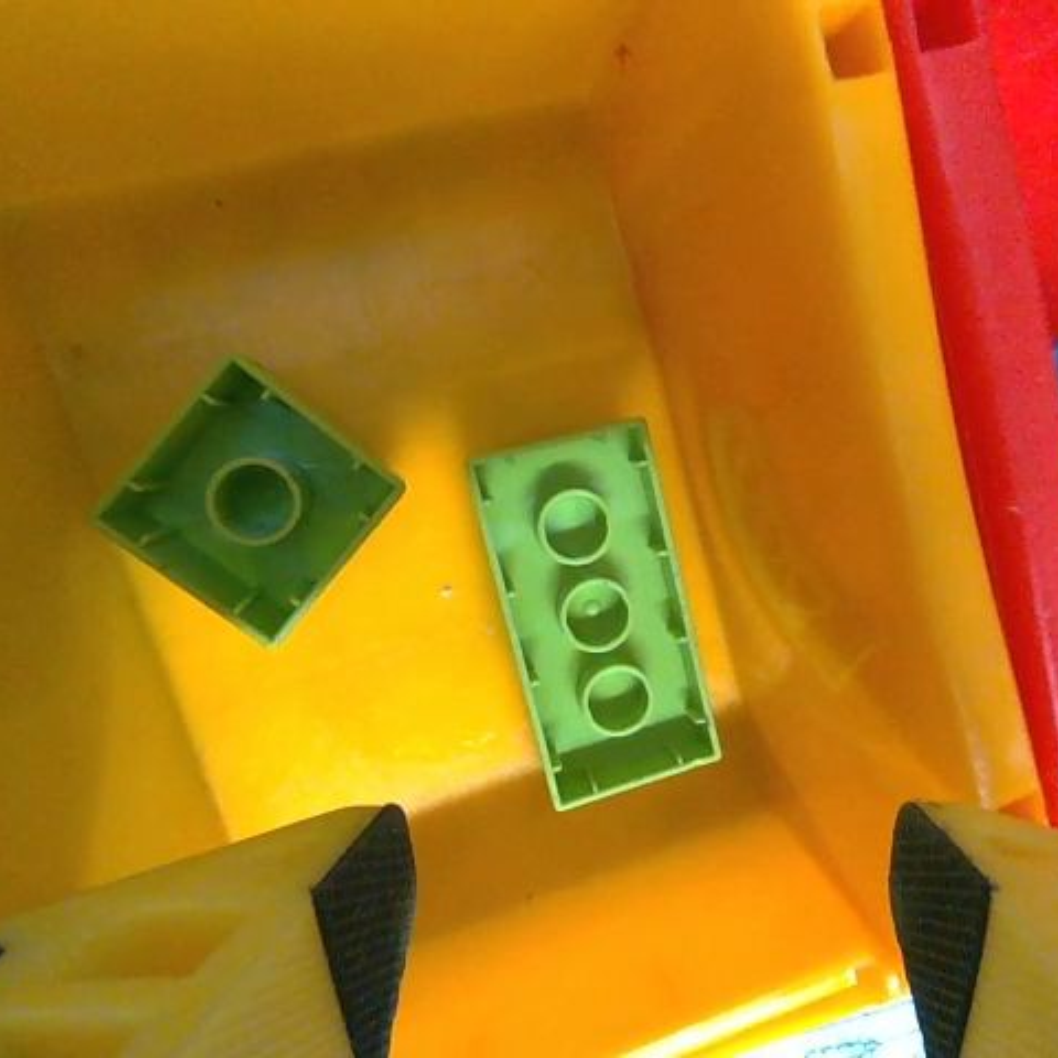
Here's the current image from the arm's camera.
* **the green brick @ (571, 508) span:** 6.3 centimetres
